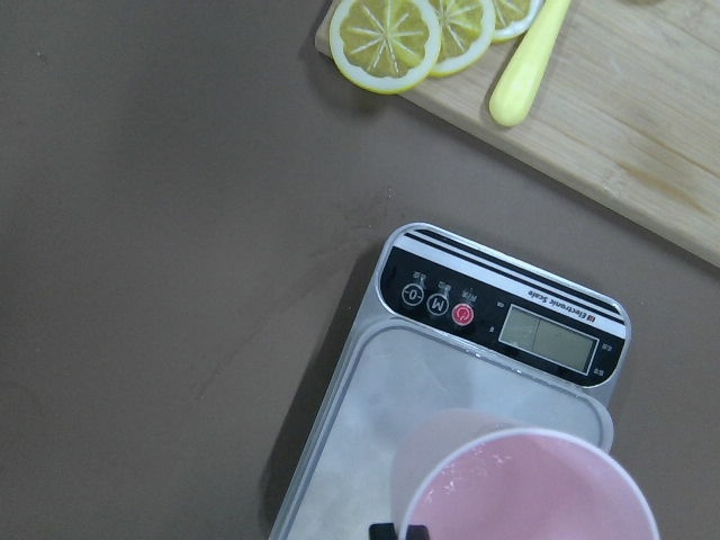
How far is point (338,172) from where the picture was taken in cm? Reply in plain English.
About 29.4 centimeters from the camera.
How far is point (18,504) from where the picture was taken in cm? Reply in plain English.
About 27.2 centimeters from the camera.
How far is point (12,262) from where the picture was taken in cm? Reply in plain English.
About 27.3 centimeters from the camera.
How far is point (380,341) from where the picture was taken in cm? Reply in plain English.
About 25.8 centimeters from the camera.
How far is point (275,144) from where the picture was taken in cm? Reply in plain English.
About 29.0 centimeters from the camera.
How far is point (1,329) from where the picture was taken in cm? Reply in plain English.
About 27.2 centimeters from the camera.
Quick one: depth of point (559,305) in cm? Reply in plain English.
28.7 centimeters or so.
Estimate how far point (1,329) lies from point (12,262) in the physical scene. Give it in cm. Reply in plain English.
Looks like 3.5 centimeters.
